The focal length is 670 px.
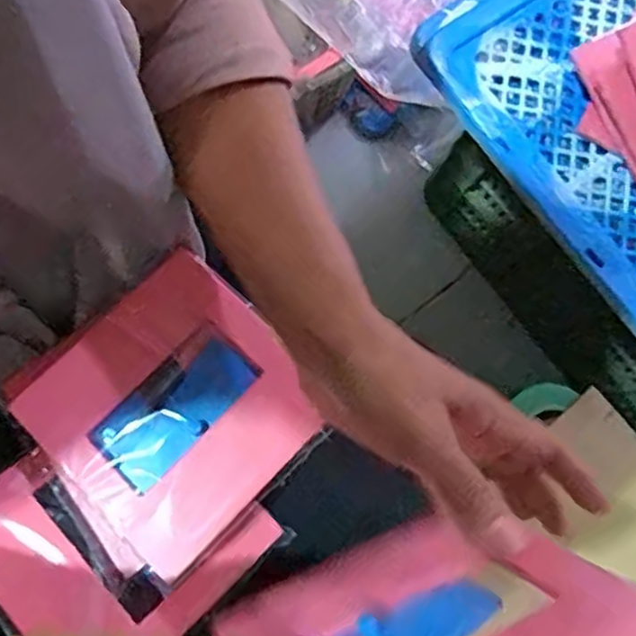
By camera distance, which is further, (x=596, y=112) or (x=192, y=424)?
(x=596, y=112)

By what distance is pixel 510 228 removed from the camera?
2.584 ft

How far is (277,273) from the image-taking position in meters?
0.307

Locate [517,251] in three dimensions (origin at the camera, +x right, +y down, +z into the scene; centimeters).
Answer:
(23.8, -7.9, 80.5)

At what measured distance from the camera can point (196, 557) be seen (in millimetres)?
366

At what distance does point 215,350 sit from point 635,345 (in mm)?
526

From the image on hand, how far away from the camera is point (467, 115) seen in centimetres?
58.5

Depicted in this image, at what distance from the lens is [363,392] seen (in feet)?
0.927

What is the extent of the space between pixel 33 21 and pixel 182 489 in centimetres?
25.4

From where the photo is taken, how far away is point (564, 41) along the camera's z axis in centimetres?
60.6

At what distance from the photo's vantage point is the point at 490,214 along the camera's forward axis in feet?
2.634

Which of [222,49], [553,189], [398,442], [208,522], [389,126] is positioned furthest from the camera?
[389,126]

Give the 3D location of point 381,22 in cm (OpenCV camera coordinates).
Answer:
(7.5, -34.7, 78.4)

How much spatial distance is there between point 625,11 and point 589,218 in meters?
0.205

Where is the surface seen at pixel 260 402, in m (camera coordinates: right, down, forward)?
(-0.034, 0.049, 0.392)

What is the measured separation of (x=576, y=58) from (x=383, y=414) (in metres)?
0.455

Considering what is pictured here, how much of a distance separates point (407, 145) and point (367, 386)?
690mm

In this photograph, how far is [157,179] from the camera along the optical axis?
1.009ft

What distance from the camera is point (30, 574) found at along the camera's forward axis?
0.372 metres

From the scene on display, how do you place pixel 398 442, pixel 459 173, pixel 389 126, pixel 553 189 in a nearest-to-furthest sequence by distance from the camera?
pixel 398 442 < pixel 553 189 < pixel 459 173 < pixel 389 126

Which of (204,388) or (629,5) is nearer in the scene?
(204,388)

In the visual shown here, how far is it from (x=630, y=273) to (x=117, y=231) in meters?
0.425

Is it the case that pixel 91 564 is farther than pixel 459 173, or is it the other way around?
pixel 459 173
